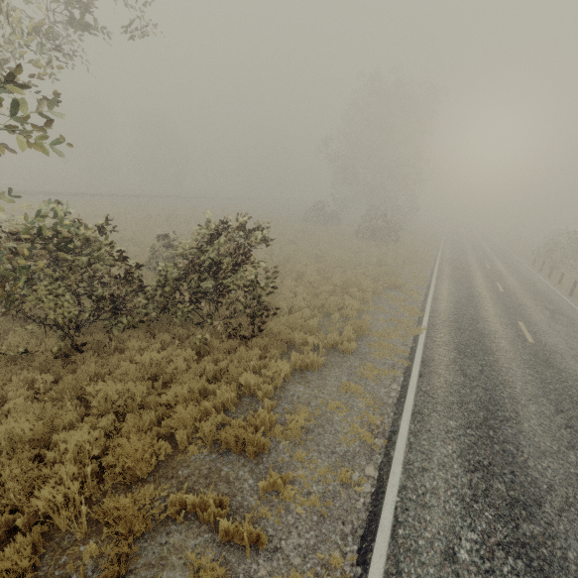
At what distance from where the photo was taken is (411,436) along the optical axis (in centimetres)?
627

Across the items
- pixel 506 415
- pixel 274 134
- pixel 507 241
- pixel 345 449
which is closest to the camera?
pixel 345 449

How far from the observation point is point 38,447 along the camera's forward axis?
5.45 m

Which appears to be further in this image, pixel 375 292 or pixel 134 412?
pixel 375 292

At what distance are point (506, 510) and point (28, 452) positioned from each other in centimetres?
765

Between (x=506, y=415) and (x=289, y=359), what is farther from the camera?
(x=289, y=359)

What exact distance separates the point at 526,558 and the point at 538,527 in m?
0.66

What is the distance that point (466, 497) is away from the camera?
5023 millimetres

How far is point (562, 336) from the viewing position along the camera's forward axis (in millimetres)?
12072

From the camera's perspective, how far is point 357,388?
25.5 ft

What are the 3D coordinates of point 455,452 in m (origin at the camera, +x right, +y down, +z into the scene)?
(3.20, 3.13, 5.92)

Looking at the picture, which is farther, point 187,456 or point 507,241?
point 507,241

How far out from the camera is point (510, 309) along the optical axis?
14515 mm

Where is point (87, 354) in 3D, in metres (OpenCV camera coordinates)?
(-4.81, 1.57, 7.73)

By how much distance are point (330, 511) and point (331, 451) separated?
1174 millimetres

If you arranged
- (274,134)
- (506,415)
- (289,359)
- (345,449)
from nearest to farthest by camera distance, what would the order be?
(345,449)
(506,415)
(289,359)
(274,134)

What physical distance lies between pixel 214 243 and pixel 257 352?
3.09 m

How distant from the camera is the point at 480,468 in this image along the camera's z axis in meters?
5.59

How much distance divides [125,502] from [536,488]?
6468 millimetres

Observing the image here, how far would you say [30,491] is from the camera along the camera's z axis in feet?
15.4

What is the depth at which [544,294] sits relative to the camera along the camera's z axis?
18.2 m
